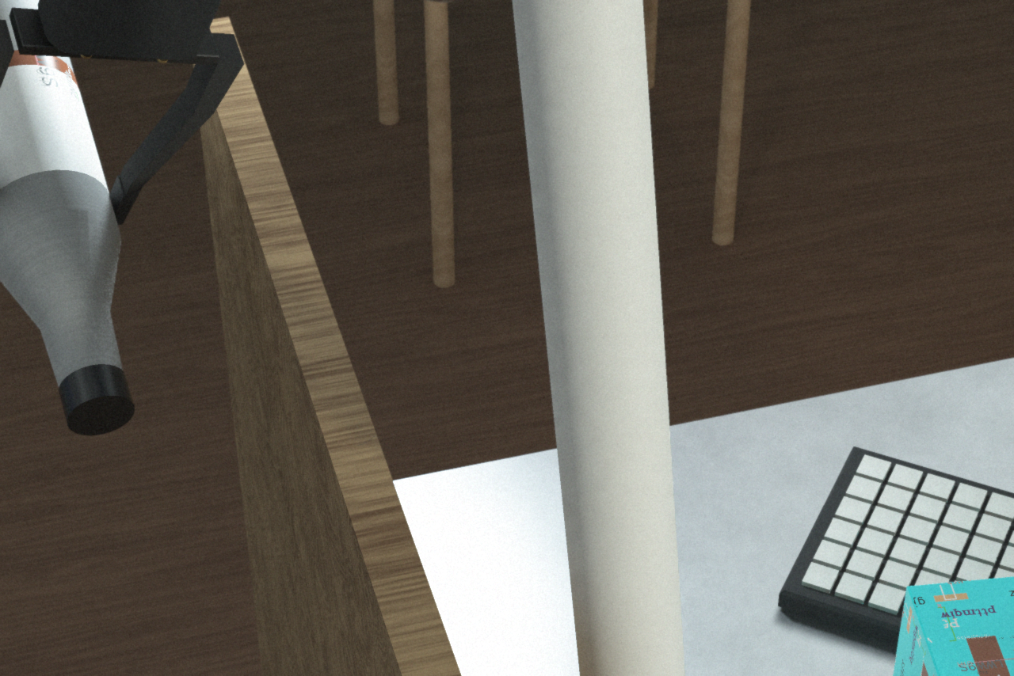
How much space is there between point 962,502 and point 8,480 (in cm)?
163.4

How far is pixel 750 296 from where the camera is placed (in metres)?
2.94

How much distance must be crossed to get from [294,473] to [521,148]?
2206 millimetres

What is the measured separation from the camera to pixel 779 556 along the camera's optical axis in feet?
4.20

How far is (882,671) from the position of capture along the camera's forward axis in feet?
3.98

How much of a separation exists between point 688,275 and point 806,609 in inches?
68.88

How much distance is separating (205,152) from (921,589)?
0.42 m

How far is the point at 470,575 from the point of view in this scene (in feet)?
4.17

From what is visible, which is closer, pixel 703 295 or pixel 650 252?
pixel 650 252

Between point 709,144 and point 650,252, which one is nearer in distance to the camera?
point 650,252

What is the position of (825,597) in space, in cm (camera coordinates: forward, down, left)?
(123.7, 14.1, -17.4)

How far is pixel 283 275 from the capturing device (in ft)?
3.15

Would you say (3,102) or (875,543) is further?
(875,543)

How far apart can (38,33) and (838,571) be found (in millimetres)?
545

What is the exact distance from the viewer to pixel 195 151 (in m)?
3.19

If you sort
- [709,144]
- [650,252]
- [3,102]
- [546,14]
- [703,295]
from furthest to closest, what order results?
1. [709,144]
2. [703,295]
3. [3,102]
4. [650,252]
5. [546,14]

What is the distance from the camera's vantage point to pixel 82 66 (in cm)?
335.8

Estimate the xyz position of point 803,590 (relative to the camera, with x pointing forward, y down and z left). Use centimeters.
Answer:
(124.0, 13.8, -16.2)

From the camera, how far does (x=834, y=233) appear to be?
3.04 meters

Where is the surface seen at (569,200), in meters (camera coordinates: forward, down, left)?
(0.713, -0.043, -0.020)

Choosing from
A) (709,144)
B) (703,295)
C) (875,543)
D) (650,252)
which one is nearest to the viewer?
(650,252)

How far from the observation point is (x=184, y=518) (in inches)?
103.67

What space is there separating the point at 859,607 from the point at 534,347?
1646 millimetres
